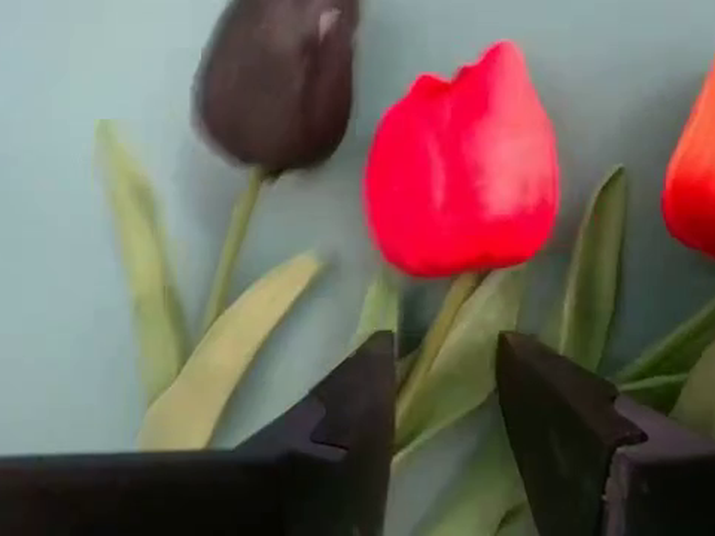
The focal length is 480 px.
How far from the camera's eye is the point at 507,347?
0.095 meters

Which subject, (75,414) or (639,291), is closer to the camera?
(639,291)

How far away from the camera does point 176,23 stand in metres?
0.147

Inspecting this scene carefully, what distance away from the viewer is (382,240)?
9.6 cm

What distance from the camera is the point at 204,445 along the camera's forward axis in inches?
5.42

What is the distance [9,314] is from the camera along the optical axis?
20.0 centimetres

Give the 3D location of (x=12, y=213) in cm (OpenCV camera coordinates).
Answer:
(-12.7, -2.0, 19.3)

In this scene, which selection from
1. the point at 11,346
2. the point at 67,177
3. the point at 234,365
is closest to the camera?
the point at 234,365

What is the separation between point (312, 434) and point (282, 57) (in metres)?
0.075

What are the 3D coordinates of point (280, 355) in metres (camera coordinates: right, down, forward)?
(-0.021, 0.024, 0.138)

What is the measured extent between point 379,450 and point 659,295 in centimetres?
6.4

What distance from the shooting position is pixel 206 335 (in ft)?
0.440

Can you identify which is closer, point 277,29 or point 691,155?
point 691,155

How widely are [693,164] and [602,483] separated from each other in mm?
50

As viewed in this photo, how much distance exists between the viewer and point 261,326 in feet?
0.430

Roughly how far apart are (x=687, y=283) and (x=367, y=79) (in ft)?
0.280

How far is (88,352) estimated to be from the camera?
179mm

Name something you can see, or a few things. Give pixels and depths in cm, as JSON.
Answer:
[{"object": "red flower", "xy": [462, 164], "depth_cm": 8.6}, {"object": "black flower", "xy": [274, 75], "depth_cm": 10.1}]
